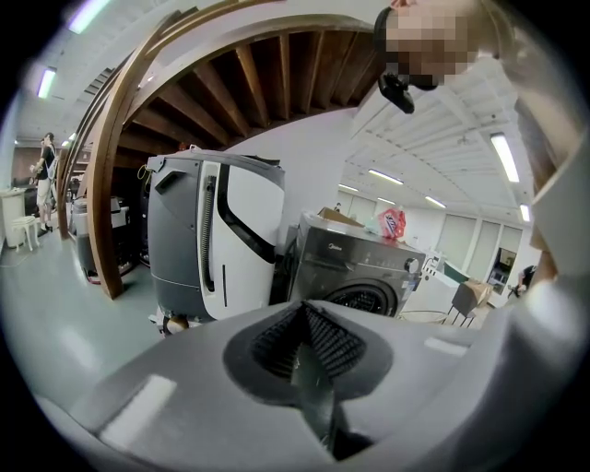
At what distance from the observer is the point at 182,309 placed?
21.39 inches

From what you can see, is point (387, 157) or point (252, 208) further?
point (387, 157)

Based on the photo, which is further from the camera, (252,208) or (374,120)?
(374,120)

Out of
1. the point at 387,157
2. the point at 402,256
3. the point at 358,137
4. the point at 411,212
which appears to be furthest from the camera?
the point at 411,212

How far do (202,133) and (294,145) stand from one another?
108.0 cm

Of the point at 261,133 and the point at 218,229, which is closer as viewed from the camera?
the point at 218,229

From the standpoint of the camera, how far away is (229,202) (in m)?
0.511

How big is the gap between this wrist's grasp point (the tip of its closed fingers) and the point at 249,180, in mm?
531

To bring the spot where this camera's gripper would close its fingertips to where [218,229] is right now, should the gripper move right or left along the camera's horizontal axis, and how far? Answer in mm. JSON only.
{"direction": "left", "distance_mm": 329}

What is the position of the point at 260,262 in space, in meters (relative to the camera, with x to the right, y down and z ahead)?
(-0.176, 0.134, 0.627)

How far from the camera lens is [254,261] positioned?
608mm

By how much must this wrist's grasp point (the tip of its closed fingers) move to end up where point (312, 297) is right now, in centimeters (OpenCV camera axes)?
(5.0, 19.6, 40.1)

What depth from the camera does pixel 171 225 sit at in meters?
0.459

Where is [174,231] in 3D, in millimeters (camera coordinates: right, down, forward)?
(-518, -8, 468)

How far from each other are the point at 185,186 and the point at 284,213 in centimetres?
141.3

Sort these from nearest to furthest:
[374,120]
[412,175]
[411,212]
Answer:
[374,120], [412,175], [411,212]

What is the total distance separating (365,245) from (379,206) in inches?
285.70

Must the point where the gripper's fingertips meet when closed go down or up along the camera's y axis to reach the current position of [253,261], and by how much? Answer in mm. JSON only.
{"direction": "down", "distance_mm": 72}

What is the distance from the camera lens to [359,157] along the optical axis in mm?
3263

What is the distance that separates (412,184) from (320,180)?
12.886 feet

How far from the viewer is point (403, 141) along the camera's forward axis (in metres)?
1.924

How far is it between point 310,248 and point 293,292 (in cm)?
19.2

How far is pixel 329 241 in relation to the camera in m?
0.462

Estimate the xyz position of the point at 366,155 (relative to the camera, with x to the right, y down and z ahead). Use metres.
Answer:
(1.729, -1.989, 3.027)

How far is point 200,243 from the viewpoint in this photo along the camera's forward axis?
505 mm

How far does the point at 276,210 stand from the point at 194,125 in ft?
4.127

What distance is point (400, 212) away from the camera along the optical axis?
0.756 metres
